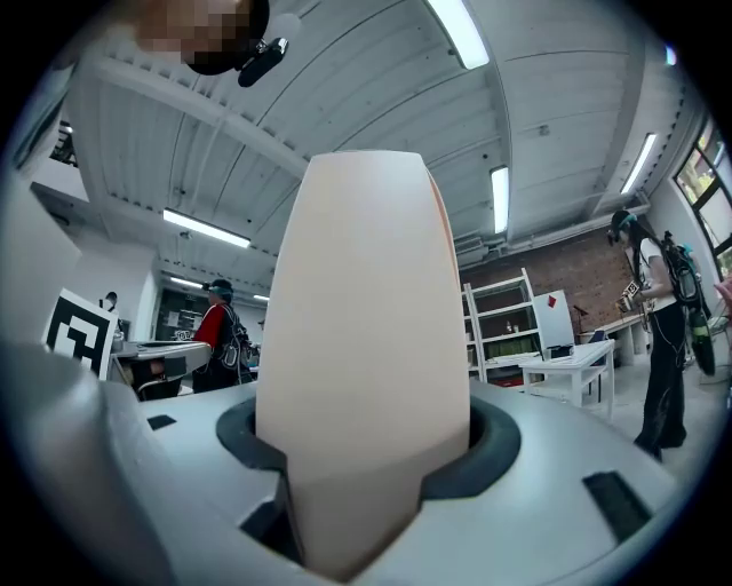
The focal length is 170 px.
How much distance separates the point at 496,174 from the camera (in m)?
1.26

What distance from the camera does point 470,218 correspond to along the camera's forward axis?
242.8 centimetres

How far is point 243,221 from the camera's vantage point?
7.213 feet

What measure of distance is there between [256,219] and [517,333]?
165.71 inches

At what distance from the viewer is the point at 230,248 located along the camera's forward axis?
2.82m

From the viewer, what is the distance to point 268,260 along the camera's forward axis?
10.785ft

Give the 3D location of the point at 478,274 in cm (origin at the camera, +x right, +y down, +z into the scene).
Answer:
(238.0, -25.3, 323.6)

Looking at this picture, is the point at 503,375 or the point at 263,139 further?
the point at 503,375

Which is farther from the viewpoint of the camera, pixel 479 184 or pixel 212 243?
pixel 212 243

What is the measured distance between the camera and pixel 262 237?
2626mm

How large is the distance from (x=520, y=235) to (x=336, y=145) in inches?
137.51

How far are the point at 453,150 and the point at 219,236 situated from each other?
297.6 centimetres

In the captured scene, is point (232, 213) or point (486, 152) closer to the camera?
point (486, 152)

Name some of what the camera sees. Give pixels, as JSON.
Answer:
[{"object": "box", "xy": [367, 333]}]

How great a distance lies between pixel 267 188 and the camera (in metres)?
1.76

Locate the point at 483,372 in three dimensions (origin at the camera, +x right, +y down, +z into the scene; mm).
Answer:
(1794, 1315, 2162)

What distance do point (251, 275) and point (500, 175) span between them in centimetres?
511.5

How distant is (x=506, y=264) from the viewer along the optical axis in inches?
112.91
